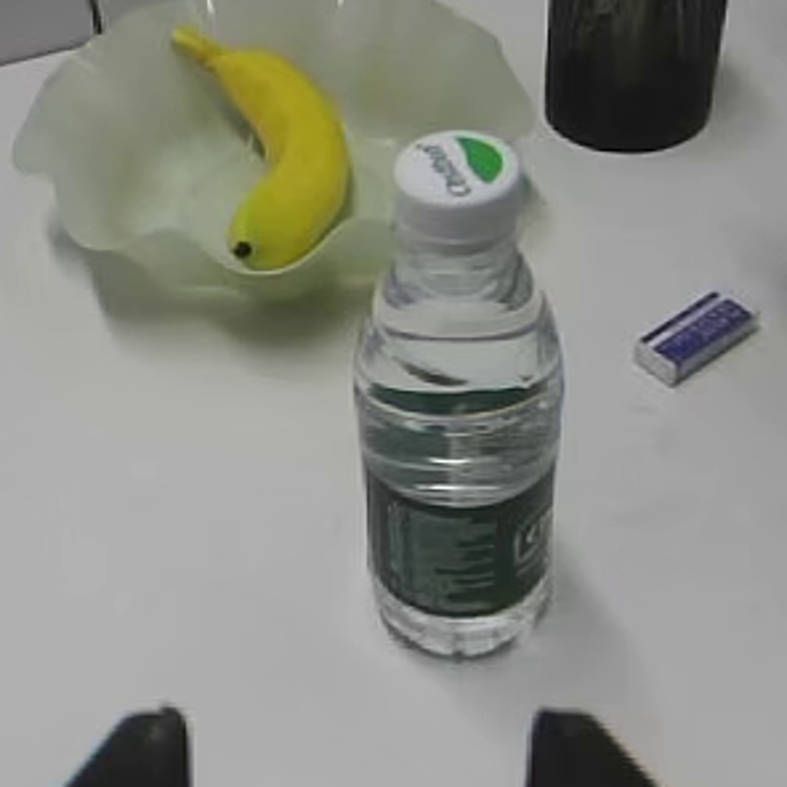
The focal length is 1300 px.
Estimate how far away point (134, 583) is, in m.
0.451
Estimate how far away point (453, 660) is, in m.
0.420
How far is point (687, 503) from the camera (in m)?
0.457
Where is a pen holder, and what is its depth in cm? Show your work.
Location: (642, 11)
Opposite edges: (548, 2), (723, 11)
Size in the image = √((723 - 548)² + (11 - 2)²) = 175 px
True size ≈ 7.5 cm
Distance = focal length × true size / size in the image = 1300 × 7.5 / 175 = 55.7 cm
